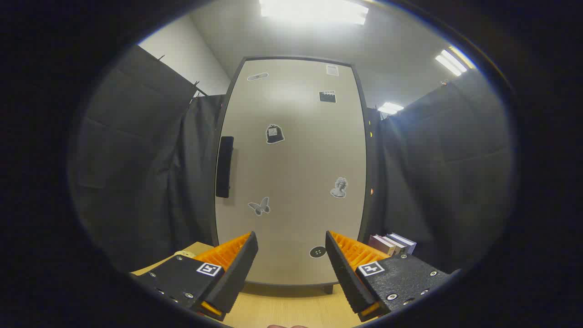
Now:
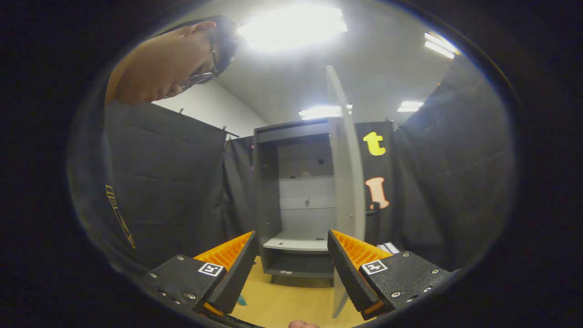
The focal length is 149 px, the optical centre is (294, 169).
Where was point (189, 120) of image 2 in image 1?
[164, 68]
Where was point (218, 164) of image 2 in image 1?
[173, 123]
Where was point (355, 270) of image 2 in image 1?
on the gripper
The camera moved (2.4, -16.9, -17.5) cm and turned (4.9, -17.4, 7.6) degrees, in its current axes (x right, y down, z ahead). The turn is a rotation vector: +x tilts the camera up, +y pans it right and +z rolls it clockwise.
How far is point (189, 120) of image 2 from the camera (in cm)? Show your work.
In image 1: (164, 68)
Lens distortion: too large to triangulate
Estimated depth ≈ 93.7 cm
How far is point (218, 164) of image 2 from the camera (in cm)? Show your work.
In image 1: (173, 123)
Lens distortion: too large to triangulate
Estimated depth ≈ 126.3 cm
